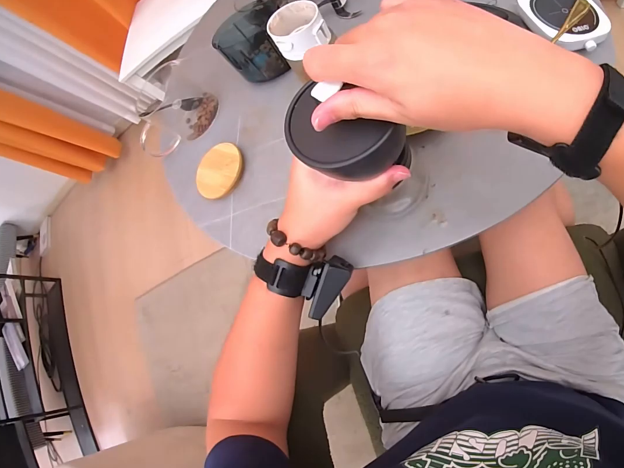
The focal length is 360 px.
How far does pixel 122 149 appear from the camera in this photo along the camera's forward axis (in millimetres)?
1854

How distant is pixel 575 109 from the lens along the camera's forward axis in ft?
0.473

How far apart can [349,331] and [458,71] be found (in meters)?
0.567

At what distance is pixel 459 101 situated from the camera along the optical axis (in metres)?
0.179

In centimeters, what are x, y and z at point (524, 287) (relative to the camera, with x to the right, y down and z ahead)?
(30.0, 7.1, 44.1)

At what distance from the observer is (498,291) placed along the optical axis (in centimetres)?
49.1

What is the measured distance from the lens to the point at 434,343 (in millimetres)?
476

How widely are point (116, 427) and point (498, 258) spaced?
2.116 meters

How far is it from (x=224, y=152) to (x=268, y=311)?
0.266 metres

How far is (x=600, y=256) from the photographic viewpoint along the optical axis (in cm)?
46.6

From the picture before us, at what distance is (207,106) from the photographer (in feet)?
1.892

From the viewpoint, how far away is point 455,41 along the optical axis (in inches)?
6.62

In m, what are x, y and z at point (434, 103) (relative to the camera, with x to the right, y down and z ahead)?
(0.065, -0.077, 0.187)

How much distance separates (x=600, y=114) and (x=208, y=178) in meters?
0.495

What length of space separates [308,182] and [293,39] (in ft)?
0.629

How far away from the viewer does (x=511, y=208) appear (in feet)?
1.185

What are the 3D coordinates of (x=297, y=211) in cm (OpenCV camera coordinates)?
(-1.4, -2.2, 34.5)
